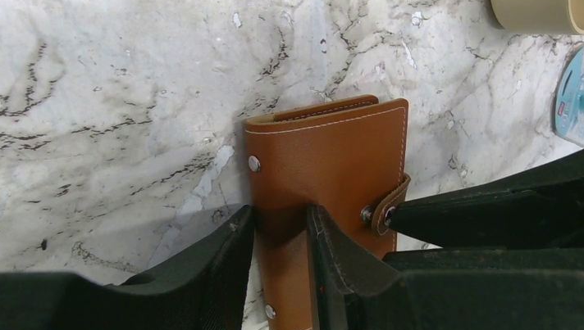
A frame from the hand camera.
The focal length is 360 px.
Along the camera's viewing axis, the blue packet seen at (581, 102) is 32.7 cm out.
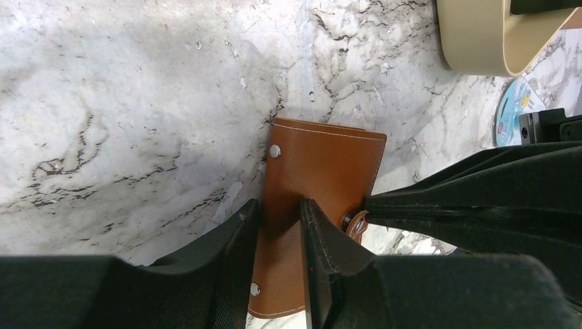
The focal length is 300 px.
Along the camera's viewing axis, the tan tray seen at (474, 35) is 18.4 cm out.
